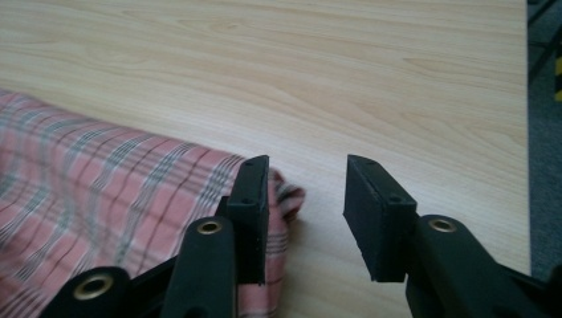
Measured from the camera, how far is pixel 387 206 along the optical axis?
7.3cm

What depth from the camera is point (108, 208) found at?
0.551 ft

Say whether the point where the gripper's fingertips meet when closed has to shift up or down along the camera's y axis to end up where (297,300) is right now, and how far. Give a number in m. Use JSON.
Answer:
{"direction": "down", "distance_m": 0.061}

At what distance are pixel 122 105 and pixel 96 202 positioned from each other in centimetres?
8.7

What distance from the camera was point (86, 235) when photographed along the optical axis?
164 millimetres

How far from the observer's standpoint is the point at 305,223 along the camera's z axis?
158 mm

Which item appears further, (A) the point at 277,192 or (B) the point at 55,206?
(B) the point at 55,206

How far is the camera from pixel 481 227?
0.477 feet

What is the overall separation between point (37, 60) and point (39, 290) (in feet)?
0.78

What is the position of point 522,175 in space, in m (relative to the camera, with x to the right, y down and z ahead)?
(0.134, 0.009, 0.158)

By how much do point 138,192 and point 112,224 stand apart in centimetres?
2.2

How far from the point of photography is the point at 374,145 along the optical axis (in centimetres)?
18.0

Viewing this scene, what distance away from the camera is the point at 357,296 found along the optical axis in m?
0.13

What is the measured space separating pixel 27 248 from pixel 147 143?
8.8cm

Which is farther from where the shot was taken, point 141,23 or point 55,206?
point 141,23

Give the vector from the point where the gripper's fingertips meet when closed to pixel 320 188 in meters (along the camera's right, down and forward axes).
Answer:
(0.014, 0.011, 0.055)

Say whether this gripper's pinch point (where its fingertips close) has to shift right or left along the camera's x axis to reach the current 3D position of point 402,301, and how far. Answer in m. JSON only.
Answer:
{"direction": "right", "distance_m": 0.047}

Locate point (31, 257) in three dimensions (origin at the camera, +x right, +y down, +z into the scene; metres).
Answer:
(-0.139, 0.055, 0.160)

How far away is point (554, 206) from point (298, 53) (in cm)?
90.9

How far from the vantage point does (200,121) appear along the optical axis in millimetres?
205

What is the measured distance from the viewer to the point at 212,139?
0.638ft

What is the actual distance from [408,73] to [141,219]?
203mm

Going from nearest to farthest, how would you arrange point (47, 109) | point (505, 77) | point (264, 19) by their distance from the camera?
point (505, 77), point (47, 109), point (264, 19)

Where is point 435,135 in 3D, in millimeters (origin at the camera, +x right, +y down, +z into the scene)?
(96, -14, 179)

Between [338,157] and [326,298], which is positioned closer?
[326,298]

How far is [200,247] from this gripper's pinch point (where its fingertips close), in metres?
0.06

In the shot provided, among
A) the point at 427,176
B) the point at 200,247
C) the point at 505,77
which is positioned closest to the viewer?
the point at 200,247
